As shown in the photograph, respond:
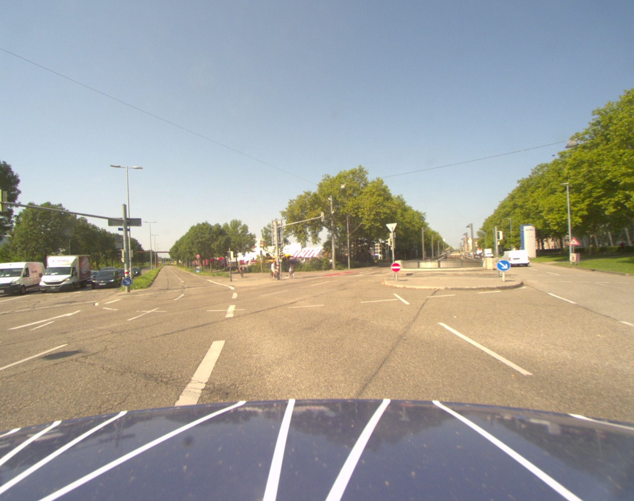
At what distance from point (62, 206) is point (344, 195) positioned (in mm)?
45315

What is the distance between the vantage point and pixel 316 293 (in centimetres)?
1539

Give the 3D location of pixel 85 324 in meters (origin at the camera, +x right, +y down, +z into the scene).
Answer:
(-7.82, 2.48, 8.66)

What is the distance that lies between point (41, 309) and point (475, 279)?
25893mm

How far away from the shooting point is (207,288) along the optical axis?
20.8m

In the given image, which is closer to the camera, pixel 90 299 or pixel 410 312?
pixel 410 312

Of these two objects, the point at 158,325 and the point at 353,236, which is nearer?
the point at 158,325

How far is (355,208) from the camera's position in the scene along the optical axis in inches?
2212

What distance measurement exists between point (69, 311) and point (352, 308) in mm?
12798

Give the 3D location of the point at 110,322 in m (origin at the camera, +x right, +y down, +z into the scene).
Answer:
(-7.05, 2.45, 8.84)

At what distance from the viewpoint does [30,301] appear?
52.4 feet

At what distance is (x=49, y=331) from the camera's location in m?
7.79

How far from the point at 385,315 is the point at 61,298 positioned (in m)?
20.9

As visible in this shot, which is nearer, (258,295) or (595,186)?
(258,295)

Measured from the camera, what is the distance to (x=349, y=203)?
150 feet

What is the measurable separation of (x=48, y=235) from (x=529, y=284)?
56042 millimetres

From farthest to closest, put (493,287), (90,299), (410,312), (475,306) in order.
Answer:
(90,299) > (493,287) > (475,306) > (410,312)

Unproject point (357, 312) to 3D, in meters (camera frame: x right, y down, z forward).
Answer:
(1.24, 2.03, 9.27)

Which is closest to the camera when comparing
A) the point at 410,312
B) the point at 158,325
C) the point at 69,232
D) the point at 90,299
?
the point at 158,325

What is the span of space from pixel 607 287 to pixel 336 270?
31.1 metres

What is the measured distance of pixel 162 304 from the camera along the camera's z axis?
1311 cm

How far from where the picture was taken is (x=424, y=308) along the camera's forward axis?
9.85 m

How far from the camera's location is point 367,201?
146 ft
